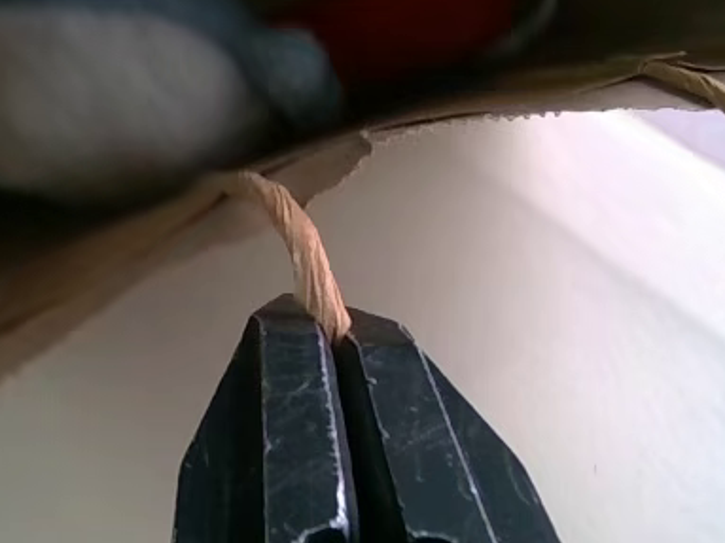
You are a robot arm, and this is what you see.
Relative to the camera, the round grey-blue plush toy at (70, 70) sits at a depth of 145 mm.
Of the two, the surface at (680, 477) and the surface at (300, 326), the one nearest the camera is the surface at (300, 326).
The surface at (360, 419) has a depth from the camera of 70 mm.
